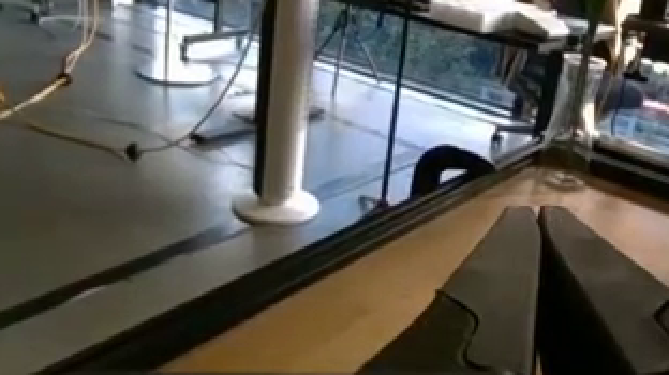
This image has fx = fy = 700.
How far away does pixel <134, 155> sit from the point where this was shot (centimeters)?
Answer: 288.9 centimeters or so.
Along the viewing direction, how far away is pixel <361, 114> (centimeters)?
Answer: It's about 356.3 centimeters away.
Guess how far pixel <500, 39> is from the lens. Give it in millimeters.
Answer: Depth: 2110 millimeters.
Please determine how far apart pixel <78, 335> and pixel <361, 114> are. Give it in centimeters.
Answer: I get 199.3 centimeters.
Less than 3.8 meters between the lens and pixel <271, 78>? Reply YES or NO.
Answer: YES
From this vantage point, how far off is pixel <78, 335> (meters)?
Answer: Depth: 1.859 meters.
